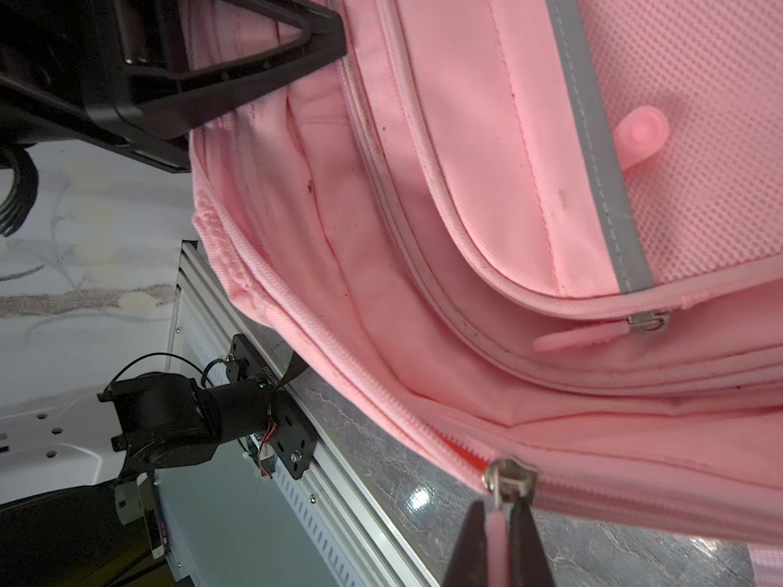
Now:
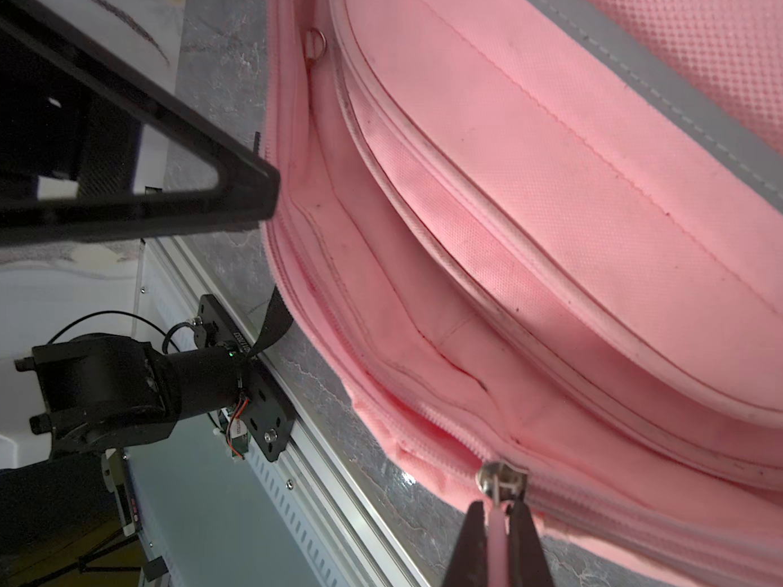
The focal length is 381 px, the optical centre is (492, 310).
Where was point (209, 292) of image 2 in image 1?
[240, 332]
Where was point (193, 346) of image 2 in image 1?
[226, 380]
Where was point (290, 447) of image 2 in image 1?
[312, 466]
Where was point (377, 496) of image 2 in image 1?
[389, 505]
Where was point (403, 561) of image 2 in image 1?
[412, 560]
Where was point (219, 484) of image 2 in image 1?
[247, 503]
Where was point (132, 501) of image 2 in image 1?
[161, 525]
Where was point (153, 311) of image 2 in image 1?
[188, 350]
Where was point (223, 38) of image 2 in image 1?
hidden
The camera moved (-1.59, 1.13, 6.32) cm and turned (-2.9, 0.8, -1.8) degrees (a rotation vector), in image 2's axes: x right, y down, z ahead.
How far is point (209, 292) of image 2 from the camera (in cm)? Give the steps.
Match in image 1: (240, 332)
Lens distortion: small
Corrected for the turn = (240, 332) rotated by (2.9, -0.8, 1.8) degrees = (232, 305)
Disparity in x = 232 - 209 = 23 px
Pixels from centre = 232 - 492 = -260 px
Depth = (focal length * move right - pixels from centre * move ahead) / disparity = (381 * (-1.59) - (-260) * 6.32) / 23 = (-605.79 - (-1643.2)) / 23 = 1037.41 / 23 = 45.1 cm
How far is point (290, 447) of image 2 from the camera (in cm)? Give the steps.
Match in image 1: (312, 466)
Lens distortion: small, but non-square pixels can throw off triangulation
Depth by eye ~ 38.9 cm
